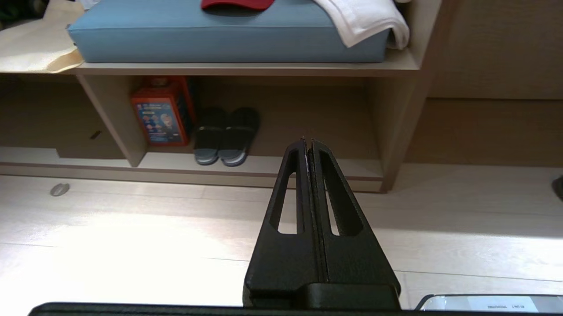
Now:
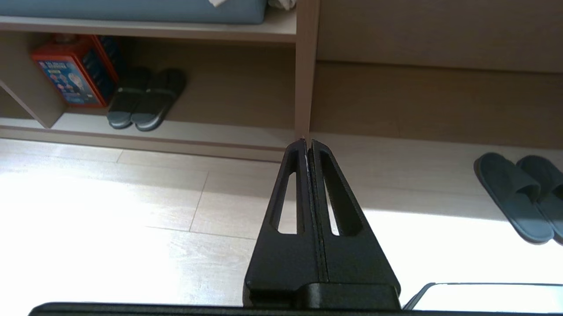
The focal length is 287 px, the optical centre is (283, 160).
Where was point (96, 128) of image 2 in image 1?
[182, 165]
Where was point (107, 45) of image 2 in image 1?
[190, 88]
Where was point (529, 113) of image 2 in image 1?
out of view
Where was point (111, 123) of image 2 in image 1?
[197, 159]
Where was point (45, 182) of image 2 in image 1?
[132, 220]
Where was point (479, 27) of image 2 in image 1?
[526, 62]
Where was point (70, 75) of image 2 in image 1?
[163, 116]
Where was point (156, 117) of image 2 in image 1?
[242, 153]
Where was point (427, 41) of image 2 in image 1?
[477, 76]
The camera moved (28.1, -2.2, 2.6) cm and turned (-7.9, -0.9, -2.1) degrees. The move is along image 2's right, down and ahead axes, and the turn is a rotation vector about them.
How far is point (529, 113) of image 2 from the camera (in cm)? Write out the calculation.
Same point in image 1: out of view, so can't triangulate
Estimated depth ~ 97.3 cm
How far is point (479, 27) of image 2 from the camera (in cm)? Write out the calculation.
Same point in image 1: (526, 62)
Lens distortion: small
Corrected for the turn = (526, 62) rotated by (7.9, 0.9, 2.1) degrees = (553, 24)
Parallax in x = 553 - 479 = 74 px
Pixels from centre = 553 - 283 = 270 px
Depth = (focal length * move right - pixels from centre * move ahead) / parallax = (287 * 28.1 - 270 * 2.6) / 74 = (8064.7 - 702) / 74 = 7362.7 / 74 = 99.5 cm
